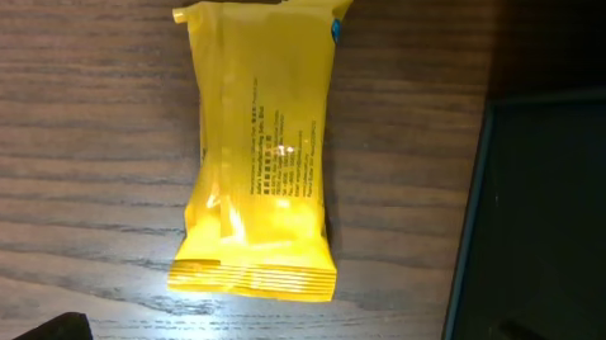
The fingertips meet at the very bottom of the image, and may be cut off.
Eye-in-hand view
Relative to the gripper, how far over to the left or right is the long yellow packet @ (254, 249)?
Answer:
Left 1.0cm
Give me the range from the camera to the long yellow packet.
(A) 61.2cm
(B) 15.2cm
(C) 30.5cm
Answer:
B
